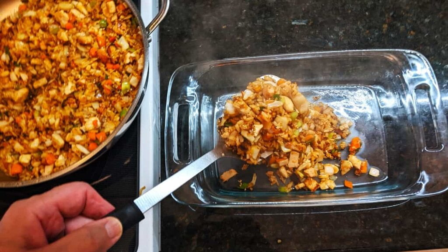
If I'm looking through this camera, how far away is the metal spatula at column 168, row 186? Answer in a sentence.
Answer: The metal spatula at column 168, row 186 is at a depth of 45.1 cm.
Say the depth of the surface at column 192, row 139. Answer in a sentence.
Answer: The distance from the camera to the surface at column 192, row 139 is 55.6 cm.
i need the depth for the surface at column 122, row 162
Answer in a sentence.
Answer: The distance from the camera to the surface at column 122, row 162 is 46.6 cm.
